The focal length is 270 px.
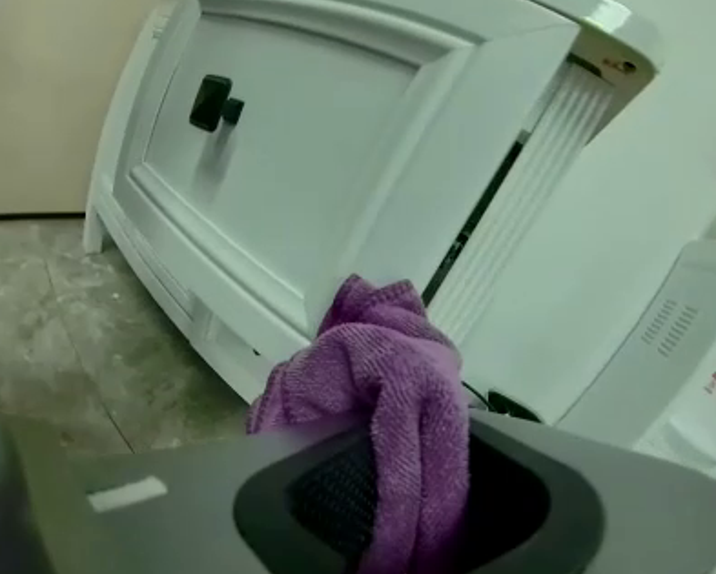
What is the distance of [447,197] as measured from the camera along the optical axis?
10.5 cm

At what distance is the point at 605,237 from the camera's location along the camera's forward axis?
502mm

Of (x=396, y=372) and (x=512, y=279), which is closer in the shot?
(x=396, y=372)

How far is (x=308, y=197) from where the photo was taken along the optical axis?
0.450ft

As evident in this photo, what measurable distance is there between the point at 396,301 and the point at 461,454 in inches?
2.59

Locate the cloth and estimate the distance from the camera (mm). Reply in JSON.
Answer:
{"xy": [385, 405], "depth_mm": 82}

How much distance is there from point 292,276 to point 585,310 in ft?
2.422

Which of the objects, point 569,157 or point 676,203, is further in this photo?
point 676,203

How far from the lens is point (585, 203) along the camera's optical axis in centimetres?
51.4

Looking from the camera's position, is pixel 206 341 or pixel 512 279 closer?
pixel 206 341

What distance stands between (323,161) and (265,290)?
0.246 ft

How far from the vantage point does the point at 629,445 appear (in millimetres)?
345

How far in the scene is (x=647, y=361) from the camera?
0.396 metres

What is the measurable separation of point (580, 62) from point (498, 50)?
212 mm

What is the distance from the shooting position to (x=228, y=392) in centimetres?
60.3

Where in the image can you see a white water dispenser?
(705, 345)

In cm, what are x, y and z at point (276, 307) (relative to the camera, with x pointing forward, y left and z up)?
(15.1, 4.4, -1.1)

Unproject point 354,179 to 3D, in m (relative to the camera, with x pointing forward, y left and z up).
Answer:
(0.124, 0.003, 0.049)

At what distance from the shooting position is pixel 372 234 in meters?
0.122
